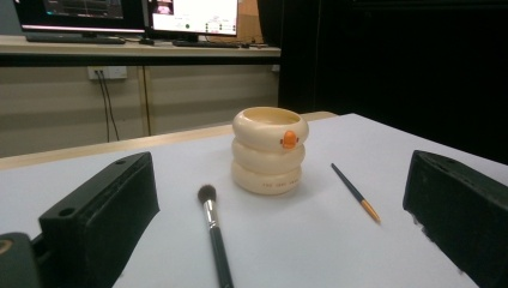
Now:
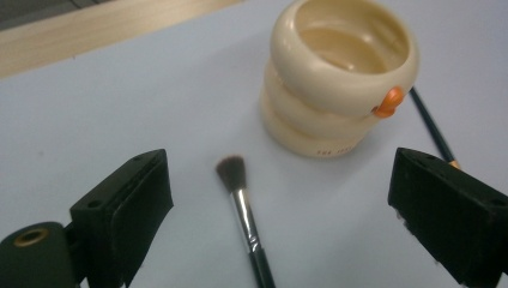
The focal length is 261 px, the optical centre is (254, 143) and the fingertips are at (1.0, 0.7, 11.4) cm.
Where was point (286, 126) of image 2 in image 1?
[244, 170]
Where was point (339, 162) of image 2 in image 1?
[284, 199]
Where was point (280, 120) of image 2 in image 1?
[242, 167]
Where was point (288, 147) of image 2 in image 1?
[247, 187]
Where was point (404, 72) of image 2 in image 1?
[296, 126]
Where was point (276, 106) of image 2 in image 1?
[239, 159]
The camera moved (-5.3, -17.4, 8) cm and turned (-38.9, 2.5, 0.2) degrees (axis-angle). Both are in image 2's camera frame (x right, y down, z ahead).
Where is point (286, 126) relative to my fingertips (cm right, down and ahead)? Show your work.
Same point in image 1: (244, 170)
Lens distortion: small
With the camera's turn undone = (244, 170) rotated by (38.9, -2.5, -0.2) degrees = (229, -27)
Disparity in y = -27 - 126 = -153 px
Pixels from centre = -27 - 143 = -170 px
Depth = (focal length * move down - pixels from centre * move ahead) / disparity = (261 * (-17.4) - (-170) * 8) / (-153) = (-4541.4 - (-1360)) / (-153) = -3181.4 / (-153) = 20.8 cm
Right of the camera = (x - centre x) * depth / focal length = (286 - 254) * 20.8 / 261 = 2.6 cm
Down from the camera = (y - centre y) * depth / focal length = (126 - 143) * 20.8 / 261 = -1.4 cm
From the fingertips = (right, down, depth) - fingertips = (2.6, -1.4, 20.8) - (1.0, 0.7, 11.4) = (1.6, -2.1, 9.4) cm
If I closed now, would that point be between the fingertips? no
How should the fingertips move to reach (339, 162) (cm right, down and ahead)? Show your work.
Same point in image 1: (284, 199)
Lens distortion: small
With the camera's turn undone = (284, 199) rotated by (38.9, -2.5, -0.2) degrees = (274, 11)
Disparity in y = 11 - 162 = -151 px
Pixels from centre = 11 - 143 = -132 px
Depth = (focal length * move down - pixels from centre * move ahead) / disparity = (261 * (-17.4) - (-132) * 8) / (-151) = (-4541.4 - (-1056)) / (-151) = -3485.4 / (-151) = 23.1 cm
Right of the camera = (x - centre x) * depth / focal length = (339 - 254) * 23.1 / 261 = 7.5 cm
Down from the camera = (y - centre y) * depth / focal length = (162 - 143) * 23.1 / 261 = 1.7 cm
From the fingertips = (right, down, depth) - fingertips = (7.5, 1.7, 23.1) - (1.0, 0.7, 11.4) = (6.5, 1.0, 11.7) cm
If I closed now, would that point be between the fingertips? no
